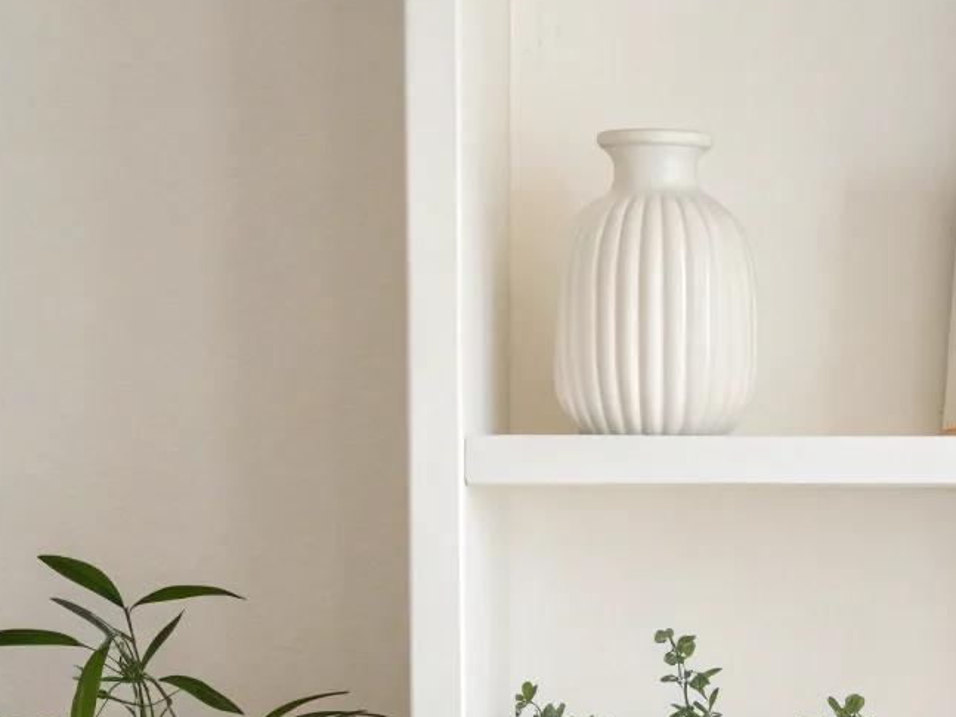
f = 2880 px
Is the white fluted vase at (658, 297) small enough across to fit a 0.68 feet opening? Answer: Yes
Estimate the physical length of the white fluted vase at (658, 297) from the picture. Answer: 0.5 feet
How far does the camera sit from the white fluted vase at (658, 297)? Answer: 5.1 feet
